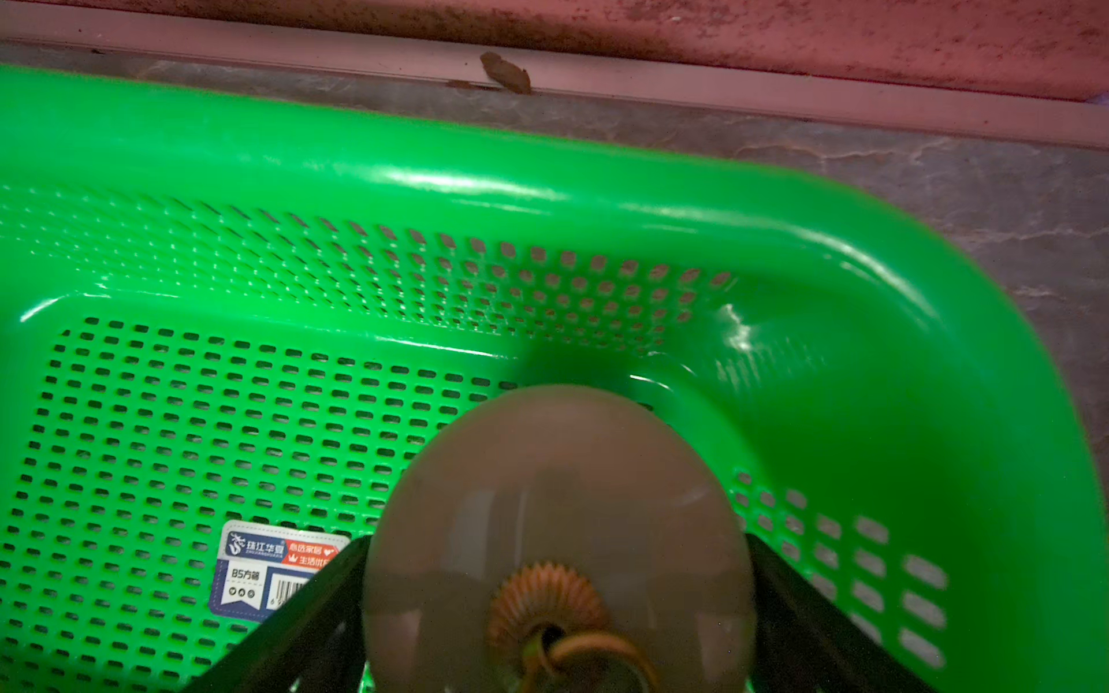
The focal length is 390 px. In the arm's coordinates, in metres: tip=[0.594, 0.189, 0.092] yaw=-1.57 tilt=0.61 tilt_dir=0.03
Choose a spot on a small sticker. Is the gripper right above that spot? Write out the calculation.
Small sticker: at (267, 559)
Spot straight below the gripper: (549, 561)
Gap right in the picture ≈ -0.117 m
Gap up in the picture ≈ -0.024 m
Picture right, in the arm's axes = (cos(yaw), sin(yaw)) = (cos(-1.57), sin(-1.57)) = (0.001, -1.000)
Picture up, in the arm's axes = (-sin(yaw), cos(yaw)) = (1.000, 0.001)
Move = gap right · picture right + gap up · picture up = -0.117 · (0.001, -1.000) + (-0.024) · (1.000, 0.001) = (-0.024, 0.117) m
New position = tip + move = (0.594, 0.189) + (-0.024, 0.117) = (0.570, 0.306) m
Distance to move = √((-0.024)² + 0.117²) = 0.119 m
Lined up (within 0.02 m)? 0.119 ≥ 0.02, so no
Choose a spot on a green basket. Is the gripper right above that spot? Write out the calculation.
Green basket: at (282, 280)
Spot straight below the gripper: (549, 561)
Gap right in the picture ≈ -0.094 m
Gap up in the picture ≈ 0.075 m
Picture right, in the arm's axes = (cos(yaw), sin(yaw)) = (cos(-1.57), sin(-1.57)) = (0.001, -1.000)
Picture up, in the arm's axes = (-sin(yaw), cos(yaw)) = (1.000, 0.001)
Move = gap right · picture right + gap up · picture up = -0.094 · (0.001, -1.000) + 0.075 · (1.000, 0.001) = (0.075, 0.094) m
New position = tip + move = (0.594, 0.189) + (0.075, 0.094) = (0.669, 0.283) m
Distance to move = √(0.075² + 0.094²) = 0.120 m
Lined up (within 0.02 m)? 0.120 ≥ 0.02, so no
